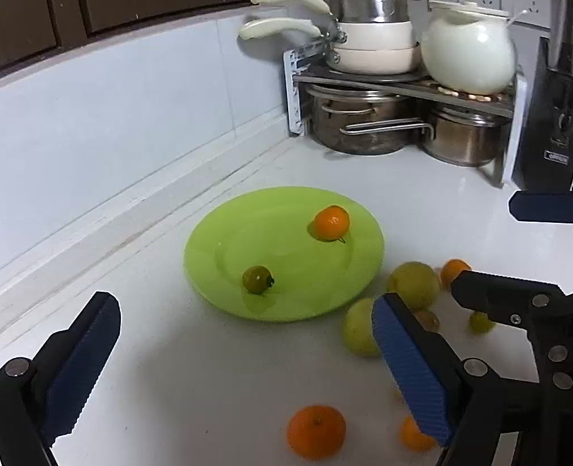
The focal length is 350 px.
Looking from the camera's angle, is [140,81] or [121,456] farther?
[140,81]

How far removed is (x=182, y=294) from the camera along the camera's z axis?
14.04 inches

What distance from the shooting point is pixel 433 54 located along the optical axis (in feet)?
1.377

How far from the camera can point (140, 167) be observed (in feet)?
1.401

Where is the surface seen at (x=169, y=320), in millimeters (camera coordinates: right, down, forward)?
(-116, 90, 329)

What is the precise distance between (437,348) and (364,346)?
0.642 feet

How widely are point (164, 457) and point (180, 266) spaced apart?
0.224 m

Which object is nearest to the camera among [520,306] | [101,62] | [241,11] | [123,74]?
[520,306]

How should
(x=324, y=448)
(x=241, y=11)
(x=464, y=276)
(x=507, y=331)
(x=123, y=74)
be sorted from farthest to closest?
1. (x=241, y=11)
2. (x=123, y=74)
3. (x=507, y=331)
4. (x=324, y=448)
5. (x=464, y=276)

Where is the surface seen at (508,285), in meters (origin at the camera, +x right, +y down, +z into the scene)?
(0.091, 0.023, 0.120)

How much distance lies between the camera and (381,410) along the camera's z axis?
9.62 inches

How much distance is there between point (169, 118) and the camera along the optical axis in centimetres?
43.7

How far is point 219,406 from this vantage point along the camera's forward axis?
0.256 m

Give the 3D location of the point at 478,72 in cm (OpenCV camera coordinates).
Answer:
(27.4, -21.1, 39.1)

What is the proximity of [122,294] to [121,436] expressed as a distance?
17.1 centimetres

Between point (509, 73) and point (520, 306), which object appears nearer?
point (520, 306)

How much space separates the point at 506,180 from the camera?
0.444m

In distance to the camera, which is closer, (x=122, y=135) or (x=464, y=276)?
(x=464, y=276)

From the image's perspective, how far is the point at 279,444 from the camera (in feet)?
0.750

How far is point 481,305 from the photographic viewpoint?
132mm

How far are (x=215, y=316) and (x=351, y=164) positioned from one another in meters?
0.343

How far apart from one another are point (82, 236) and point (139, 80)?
0.688ft

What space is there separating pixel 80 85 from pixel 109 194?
0.145 m
